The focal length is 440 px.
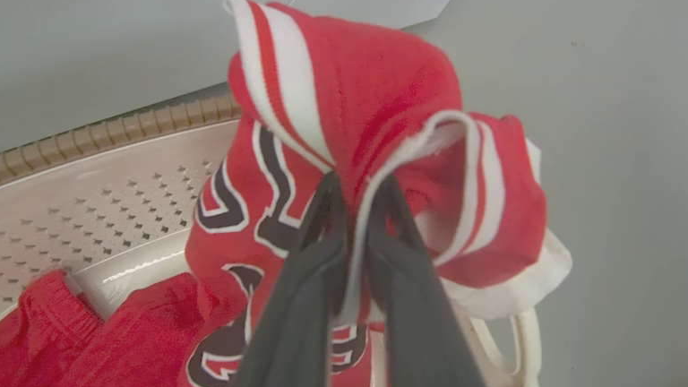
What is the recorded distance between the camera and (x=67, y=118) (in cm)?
30.6

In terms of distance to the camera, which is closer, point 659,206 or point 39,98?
point 39,98

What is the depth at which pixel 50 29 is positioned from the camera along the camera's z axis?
216 millimetres

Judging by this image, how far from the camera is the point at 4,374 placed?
263 mm

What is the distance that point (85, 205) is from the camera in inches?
9.72

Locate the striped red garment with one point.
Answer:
(371, 89)

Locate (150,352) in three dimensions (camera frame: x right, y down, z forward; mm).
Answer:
(-107, 87, 255)

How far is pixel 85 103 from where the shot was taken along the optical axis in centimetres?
29.7

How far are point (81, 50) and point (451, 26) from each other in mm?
319

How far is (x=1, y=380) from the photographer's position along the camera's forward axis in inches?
10.30

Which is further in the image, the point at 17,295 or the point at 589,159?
the point at 589,159

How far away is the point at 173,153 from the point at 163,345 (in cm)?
10.8

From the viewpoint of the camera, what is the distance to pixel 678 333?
383 millimetres

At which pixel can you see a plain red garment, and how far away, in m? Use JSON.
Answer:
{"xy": [66, 383], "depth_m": 0.249}

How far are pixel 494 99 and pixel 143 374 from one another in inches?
13.78

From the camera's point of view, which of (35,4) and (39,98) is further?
(39,98)

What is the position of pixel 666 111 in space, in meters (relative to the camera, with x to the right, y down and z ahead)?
(0.339, -0.085, 0.436)

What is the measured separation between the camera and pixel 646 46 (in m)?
0.455

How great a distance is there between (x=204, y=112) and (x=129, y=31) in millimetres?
81
